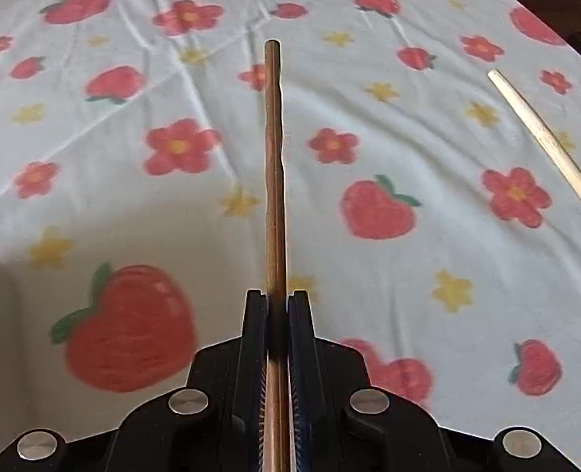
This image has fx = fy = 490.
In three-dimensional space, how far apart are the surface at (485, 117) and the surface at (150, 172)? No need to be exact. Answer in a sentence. A straight line from the surface at (485, 117) to the surface at (150, 172) would be 26 centimetres long.
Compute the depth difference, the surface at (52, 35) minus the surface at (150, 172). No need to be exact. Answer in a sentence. The camera's distance to the surface at (52, 35) is greater than its distance to the surface at (150, 172) by 10 centimetres.
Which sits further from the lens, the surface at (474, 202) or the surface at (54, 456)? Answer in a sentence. Between the surface at (54, 456) and the surface at (474, 202), the one lying at greater depth is the surface at (474, 202).
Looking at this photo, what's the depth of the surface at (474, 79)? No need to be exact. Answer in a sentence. Along the camera's viewing axis, the surface at (474, 79) is 40 centimetres out.
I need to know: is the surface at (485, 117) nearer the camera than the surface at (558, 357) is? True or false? False.
